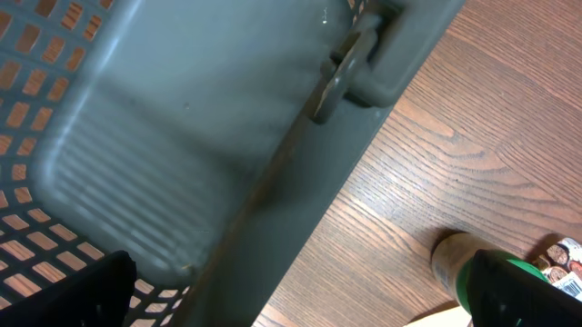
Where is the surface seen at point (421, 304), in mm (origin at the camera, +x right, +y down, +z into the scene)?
(148, 159, 332)

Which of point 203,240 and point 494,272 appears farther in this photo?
point 203,240

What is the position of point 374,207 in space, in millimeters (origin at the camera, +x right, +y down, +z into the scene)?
(93, 48, 332)

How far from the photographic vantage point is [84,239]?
1.035ft

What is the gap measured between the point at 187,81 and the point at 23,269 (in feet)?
0.732

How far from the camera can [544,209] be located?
316 millimetres

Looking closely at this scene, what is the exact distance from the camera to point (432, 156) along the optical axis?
0.324 metres

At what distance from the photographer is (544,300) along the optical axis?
0.064 meters

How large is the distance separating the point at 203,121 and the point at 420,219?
26.2 cm

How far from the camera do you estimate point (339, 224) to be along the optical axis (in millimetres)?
337

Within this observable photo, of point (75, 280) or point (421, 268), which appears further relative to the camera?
point (421, 268)

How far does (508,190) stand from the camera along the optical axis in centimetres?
31.8

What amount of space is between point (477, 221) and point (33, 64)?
470 millimetres

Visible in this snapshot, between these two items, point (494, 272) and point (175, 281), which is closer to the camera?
point (494, 272)

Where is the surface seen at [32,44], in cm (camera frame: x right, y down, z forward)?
(-22.7, -10.6, 25.7)

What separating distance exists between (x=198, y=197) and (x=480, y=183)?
0.308m

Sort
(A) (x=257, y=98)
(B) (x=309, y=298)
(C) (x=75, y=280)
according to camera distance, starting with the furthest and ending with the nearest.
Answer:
(B) (x=309, y=298) > (A) (x=257, y=98) > (C) (x=75, y=280)

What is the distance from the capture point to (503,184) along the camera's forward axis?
1.046 feet

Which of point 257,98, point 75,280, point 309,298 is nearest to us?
point 75,280

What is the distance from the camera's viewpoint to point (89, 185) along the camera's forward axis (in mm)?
328

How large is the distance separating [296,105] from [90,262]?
26.2 cm

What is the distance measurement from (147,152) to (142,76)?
82 millimetres

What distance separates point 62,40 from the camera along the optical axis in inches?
10.84
